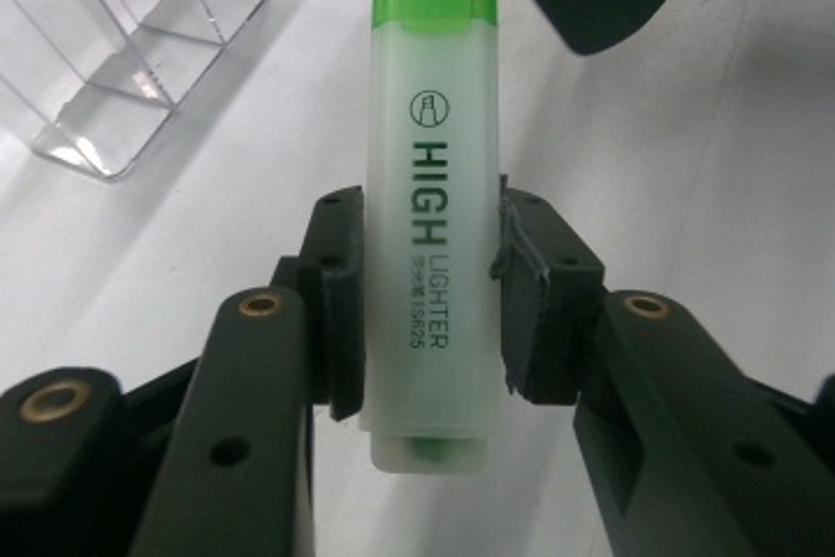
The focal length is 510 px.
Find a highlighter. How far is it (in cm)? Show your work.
Pixel: (430, 189)
Edge pixels: (367, 235), (497, 237)
Size in pixels = √((497 − 367)² + (237 − 235)²) = 130 px
Actual size ≈ 2.1 cm
Depth = focal length × actual size ÷ size in pixels = 510 × 2.1 ÷ 130 = 8.2 cm
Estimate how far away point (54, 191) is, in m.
0.213
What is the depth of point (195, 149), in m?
0.213
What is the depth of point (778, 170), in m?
0.171
